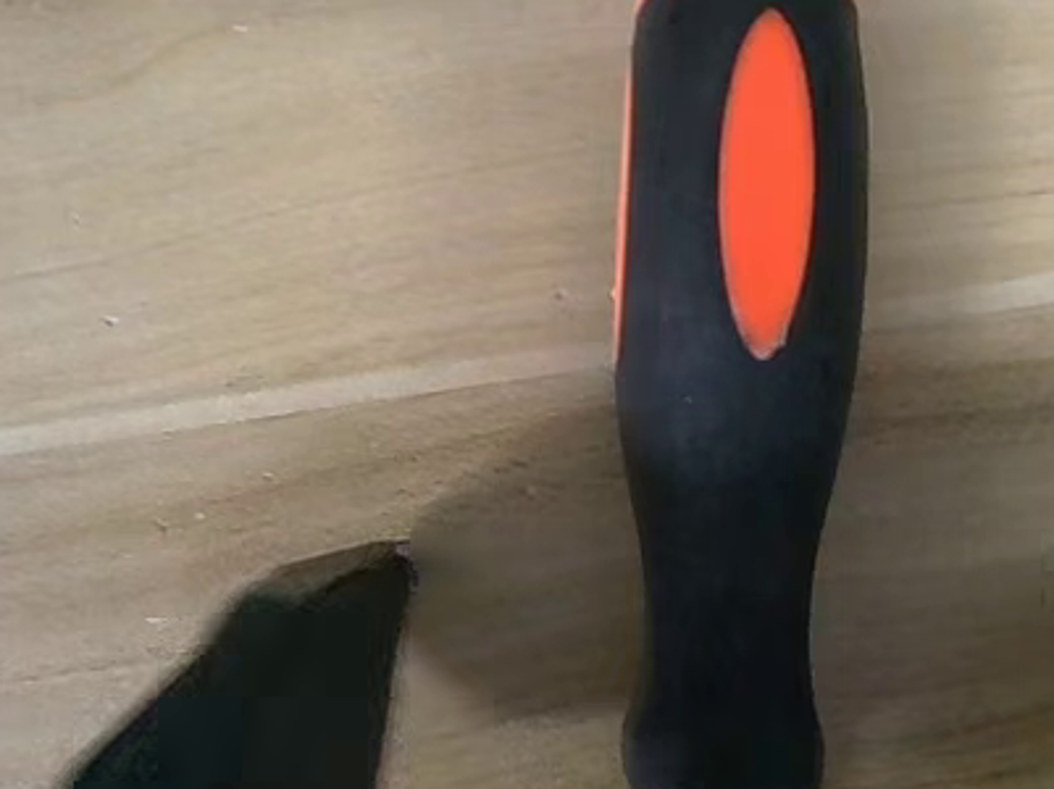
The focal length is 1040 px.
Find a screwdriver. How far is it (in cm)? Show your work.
Position in the image: (742, 216)
Edge pixels: (627, 470), (835, 477)
Apparent span = sqrt((835 - 627)**2 + (477 - 470)**2) = 208 px
Real span ~ 1.9 cm
Distance = focal length * real span / apparent span = 1040 * 1.9 / 208 = 9.5 cm
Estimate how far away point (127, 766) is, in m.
0.065
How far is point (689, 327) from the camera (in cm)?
9.3
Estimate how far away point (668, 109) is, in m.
0.095
